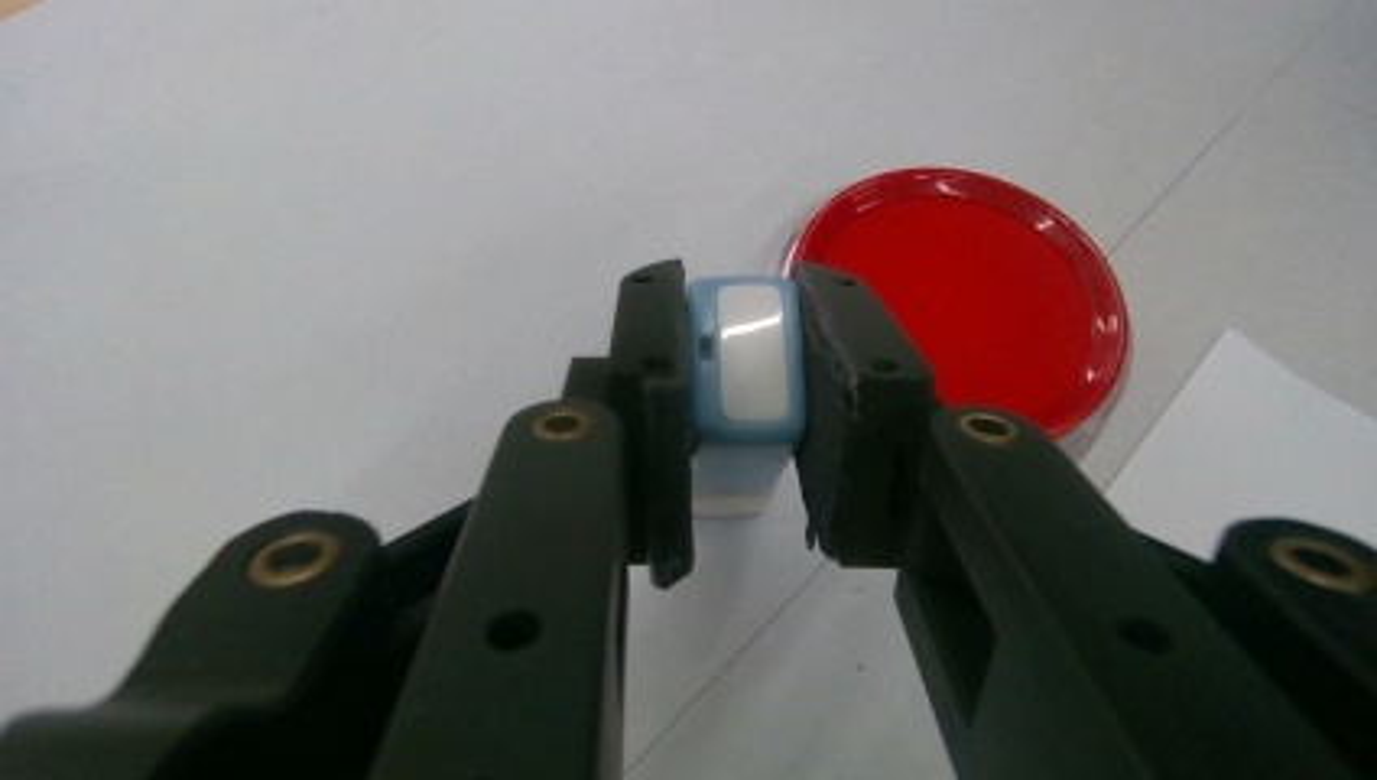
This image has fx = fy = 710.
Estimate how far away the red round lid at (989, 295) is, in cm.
15.8
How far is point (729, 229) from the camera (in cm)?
18.5
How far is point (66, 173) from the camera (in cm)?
19.4
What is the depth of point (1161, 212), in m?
0.187
